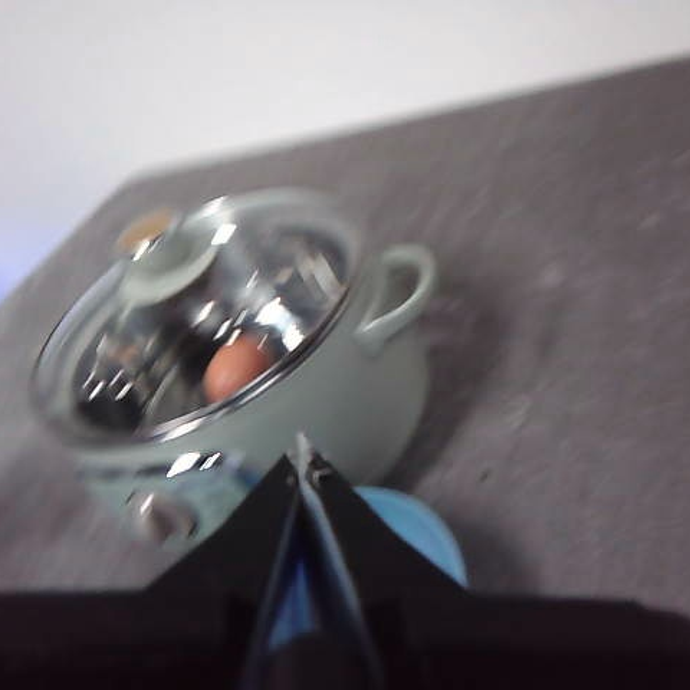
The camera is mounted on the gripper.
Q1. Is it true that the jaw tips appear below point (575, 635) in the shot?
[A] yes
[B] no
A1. [B]

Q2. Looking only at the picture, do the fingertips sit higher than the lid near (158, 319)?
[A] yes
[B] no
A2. [B]

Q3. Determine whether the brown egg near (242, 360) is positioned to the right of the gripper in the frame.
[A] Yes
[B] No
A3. [B]

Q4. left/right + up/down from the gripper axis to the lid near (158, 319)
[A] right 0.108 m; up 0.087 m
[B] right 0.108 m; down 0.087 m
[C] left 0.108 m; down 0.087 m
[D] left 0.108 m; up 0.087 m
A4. [C]

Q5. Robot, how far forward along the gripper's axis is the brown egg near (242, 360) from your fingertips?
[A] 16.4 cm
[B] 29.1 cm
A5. [B]

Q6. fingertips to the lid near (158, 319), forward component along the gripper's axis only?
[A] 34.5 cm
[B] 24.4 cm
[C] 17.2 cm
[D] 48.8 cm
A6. [A]

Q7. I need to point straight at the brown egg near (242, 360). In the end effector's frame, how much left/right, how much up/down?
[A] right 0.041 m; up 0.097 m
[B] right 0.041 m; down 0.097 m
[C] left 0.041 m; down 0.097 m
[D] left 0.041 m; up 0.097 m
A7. [C]

